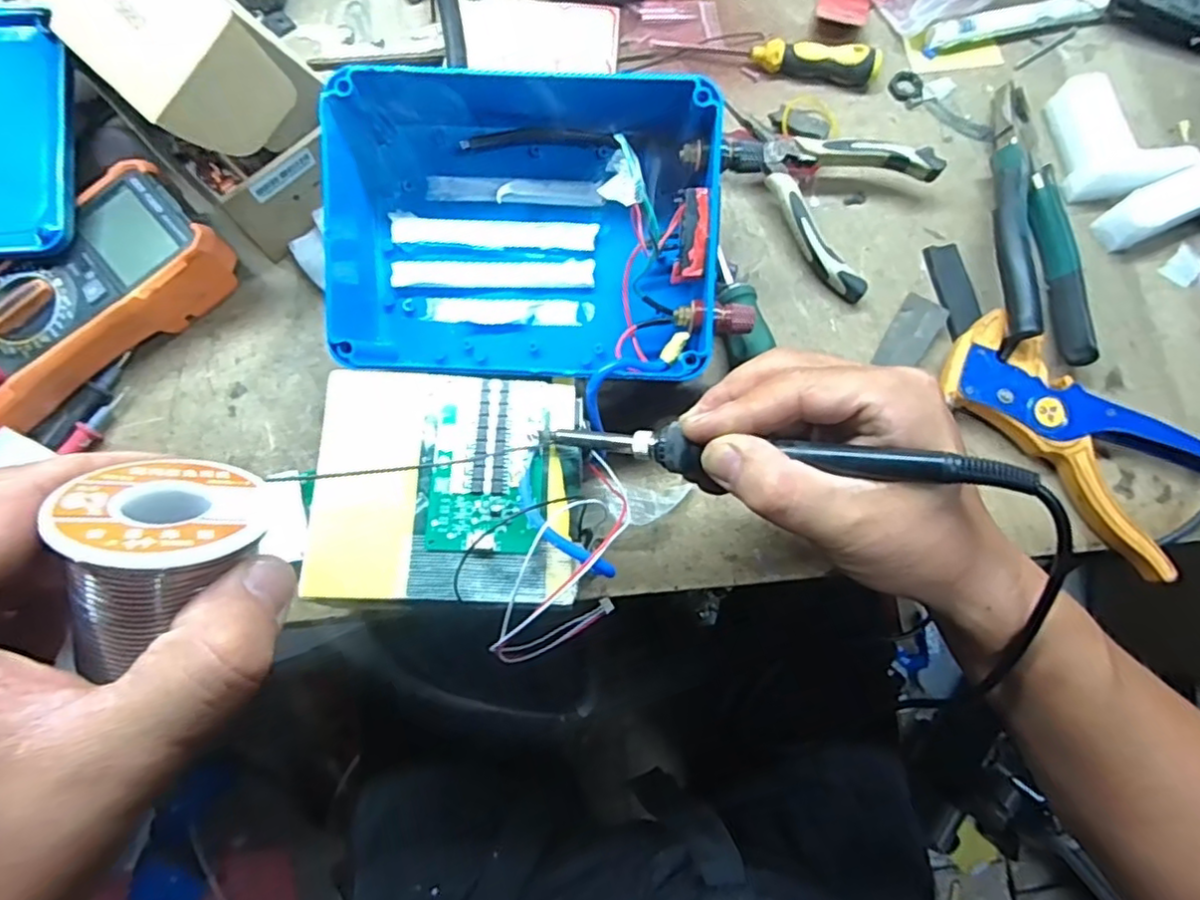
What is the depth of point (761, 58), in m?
0.441
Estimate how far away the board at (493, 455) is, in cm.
31.9
